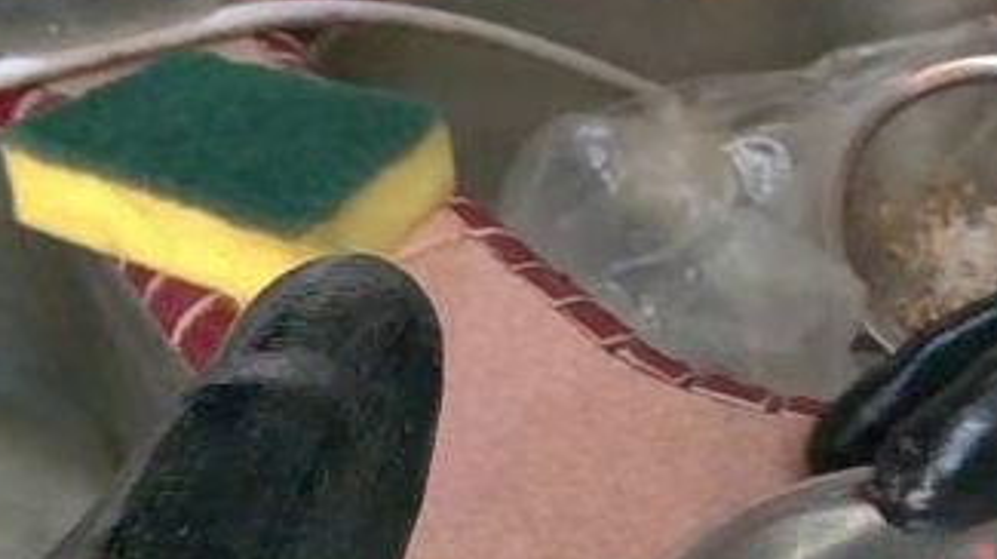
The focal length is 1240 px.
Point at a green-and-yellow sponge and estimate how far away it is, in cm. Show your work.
Location: (204, 170)
Endpoints: (8, 133), (420, 217)
Span in pixels = sqrt((420 - 8)**2 + (217 - 133)**2) = 420 px
Physical span ~ 10.6 cm
Depth = focal length * physical span / span in pixels = 1240 * 10.6 / 420 = 31.3 cm
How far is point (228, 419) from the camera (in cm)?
7.3
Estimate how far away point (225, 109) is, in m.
0.33
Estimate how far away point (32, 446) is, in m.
0.43
